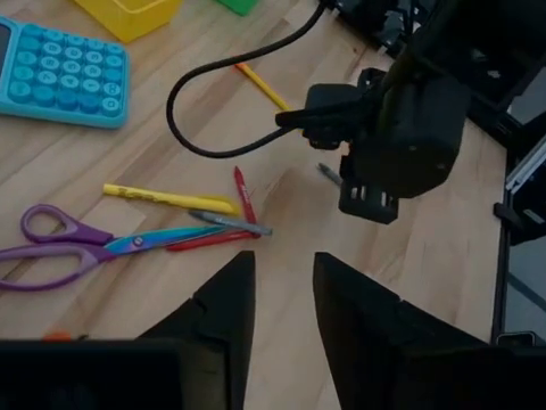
Q: What's the depth of the point at x=375, y=158 in this frame?
A: 269mm
Q: whether the point at x=308, y=183 is farther from the viewer than the point at x=11, y=138
A: yes
Q: Can you see whether the point at x=65, y=99 or the point at x=254, y=18 is farther from the camera?
A: the point at x=254, y=18
Q: I wonder if the point at x=458, y=48 is further away from the camera than the point at x=118, y=296.
A: no
Q: Taking depth into account, what's the distance between the point at x=11, y=138 and the point at x=65, y=99?
A: 60mm
Q: Please estimate how far the point at x=118, y=296 lies from the point at x=308, y=183.
A: 256mm
